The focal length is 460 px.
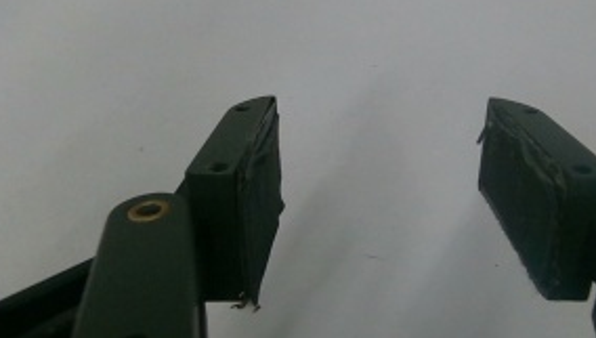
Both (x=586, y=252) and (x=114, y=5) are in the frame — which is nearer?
(x=586, y=252)

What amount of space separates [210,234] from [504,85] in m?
0.12

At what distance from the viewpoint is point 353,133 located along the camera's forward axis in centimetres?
15.3

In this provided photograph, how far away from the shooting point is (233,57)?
0.536 feet

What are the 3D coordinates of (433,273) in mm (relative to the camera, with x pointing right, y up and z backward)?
(42, -33, -140)

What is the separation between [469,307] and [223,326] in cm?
7.4

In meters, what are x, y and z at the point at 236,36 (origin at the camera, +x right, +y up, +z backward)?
(-0.022, 0.048, -0.165)

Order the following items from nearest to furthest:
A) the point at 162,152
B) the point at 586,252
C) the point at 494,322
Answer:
the point at 586,252
the point at 494,322
the point at 162,152

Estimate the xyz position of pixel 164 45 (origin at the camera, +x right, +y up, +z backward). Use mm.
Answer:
(-47, 44, -166)

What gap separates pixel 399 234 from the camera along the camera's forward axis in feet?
0.47

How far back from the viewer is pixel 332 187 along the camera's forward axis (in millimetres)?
149

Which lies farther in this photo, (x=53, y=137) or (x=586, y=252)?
(x=53, y=137)

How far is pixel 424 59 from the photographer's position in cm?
16.0

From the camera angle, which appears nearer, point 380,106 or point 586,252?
point 586,252

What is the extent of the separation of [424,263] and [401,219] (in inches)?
0.61

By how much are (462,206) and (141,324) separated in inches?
4.51

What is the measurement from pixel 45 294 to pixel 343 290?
0.285ft

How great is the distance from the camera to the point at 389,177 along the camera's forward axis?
5.86 inches

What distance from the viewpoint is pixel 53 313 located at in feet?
0.24

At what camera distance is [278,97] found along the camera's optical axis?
158mm

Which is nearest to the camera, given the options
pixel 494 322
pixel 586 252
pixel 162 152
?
pixel 586 252

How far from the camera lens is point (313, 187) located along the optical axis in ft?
0.49

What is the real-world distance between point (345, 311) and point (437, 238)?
0.04 metres
